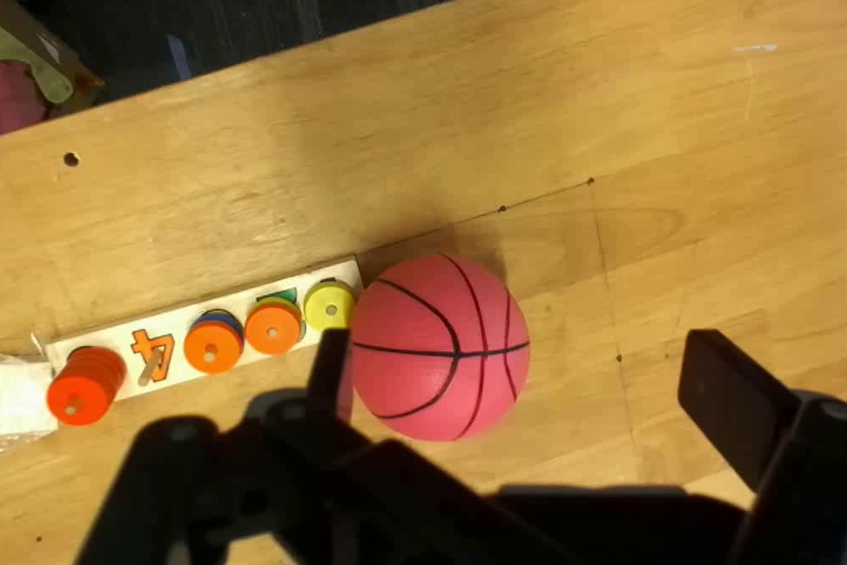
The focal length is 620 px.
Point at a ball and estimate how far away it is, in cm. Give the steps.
Position in the image: (439, 327)
Edge pixels: (440, 255), (440, 440)
Apparent span = 440 - 255 = 185 px
Real span: about 11.3 cm
Distance from the camera = focal length * real span / apparent span = 620 * 11.3 / 185 = 37.9 cm
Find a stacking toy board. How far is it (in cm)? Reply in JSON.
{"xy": [151, 334], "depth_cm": 42.2}
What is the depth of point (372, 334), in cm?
36.5
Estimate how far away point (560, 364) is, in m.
0.500
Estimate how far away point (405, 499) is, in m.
0.085
